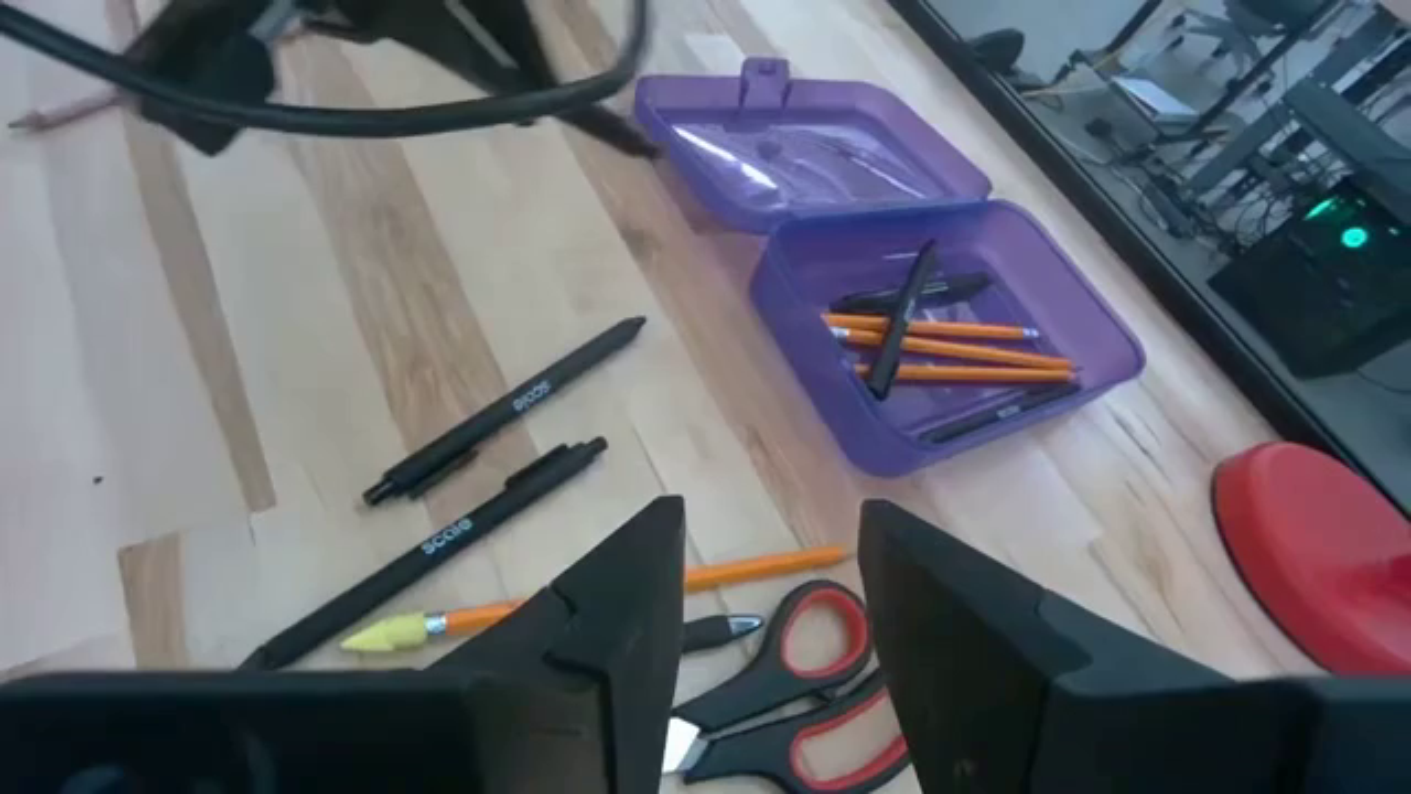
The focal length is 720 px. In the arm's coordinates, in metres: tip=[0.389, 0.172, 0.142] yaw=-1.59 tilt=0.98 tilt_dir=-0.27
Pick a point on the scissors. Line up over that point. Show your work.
Scissors: pixel (757, 750)
Where the gripper would land: (570, 710)
Gap right in the picture ~ 0.063 m
Gap up in the picture ~ -0.011 m
Picture right, in the arm's axes = (cos(yaw), sin(yaw)) = (cos(-1.59), sin(-1.59)) = (-0.019, -1.000)
Picture up, in the arm's axes = (-sin(yaw), cos(yaw)) = (1.000, -0.019)
Move = gap right * picture right + gap up * picture up = 0.063 * (-0.019, -1.000) + (-0.011) * (1.000, -0.019) = (-0.012, -0.063) m
Goal = tip + move = (0.389, 0.172) + (-0.012, -0.063) = (0.377, 0.109) m
Distance to move = sqrt((-0.012)**2 + (-0.063)**2) = 0.064 m
Lined up before moving (within 0.02 m)? 0.064 >= 0.02, so no
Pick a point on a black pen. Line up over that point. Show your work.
Black pen: pixel (448, 453)
Where the gripper would land: (570, 710)
Gap right in the picture ~ -0.056 m
Gap up in the picture ~ 0.084 m
Picture right, in the arm's axes = (cos(yaw), sin(yaw)) = (cos(-1.59), sin(-1.59)) = (-0.019, -1.000)
Picture up, in the arm's axes = (-sin(yaw), cos(yaw)) = (1.000, -0.019)
Move = gap right * picture right + gap up * picture up = -0.056 * (-0.019, -1.000) + 0.084 * (1.000, -0.019) = (0.085, 0.054) m
Goal = tip + move = (0.389, 0.172) + (0.085, 0.054) = (0.474, 0.226) m
Distance to move = sqrt(0.085**2 + 0.054**2) = 0.101 m
Lined up before moving (within 0.02 m)? 0.101 >= 0.02, so no
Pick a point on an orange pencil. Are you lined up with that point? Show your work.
Orange pencil: pixel (957, 329)
Where the gripper would land: (570, 710)
Gap right in the picture ~ 0.199 m
Gap up in the picture ~ 0.218 m
Picture right, in the arm's axes = (cos(yaw), sin(yaw)) = (cos(-1.59), sin(-1.59)) = (-0.019, -1.000)
Picture up, in the arm's axes = (-sin(yaw), cos(yaw)) = (1.000, -0.019)
Move = gap right * picture right + gap up * picture up = 0.199 * (-0.019, -1.000) + 0.218 * (1.000, -0.019) = (0.214, -0.203) m
Goal = tip + move = (0.389, 0.172) + (0.214, -0.203) = (0.603, -0.031) m
Distance to move = sqrt(0.214**2 + (-0.203)**2) = 0.295 m
Lined up (within 0.02 m)? 0.295 >= 0.02, so no
